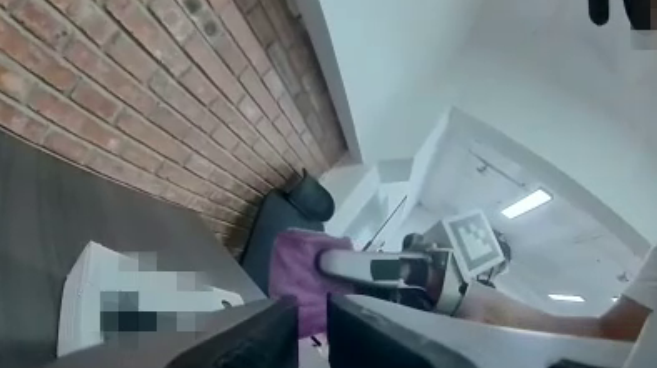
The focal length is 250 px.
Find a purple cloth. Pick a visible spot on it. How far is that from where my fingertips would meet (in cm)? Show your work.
Where the fingertips would meet: at (323, 289), depth ~ 11.0 cm
Purple cloth: at (294, 258), depth ~ 22.8 cm
Forward = object depth - fingertip depth = 22.8 - 11.0 = 11.8 cm
Right of the fingertips ~ -1.9 cm
Down from the fingertips ~ 2.6 cm
Distance = sqrt(forward**2 + right**2 + down**2) = sqrt(11.8**2 + (-1.9)**2 + 2.6**2) = 12.2 cm
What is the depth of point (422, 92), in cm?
152.3
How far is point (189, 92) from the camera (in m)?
0.593
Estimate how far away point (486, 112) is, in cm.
141.8
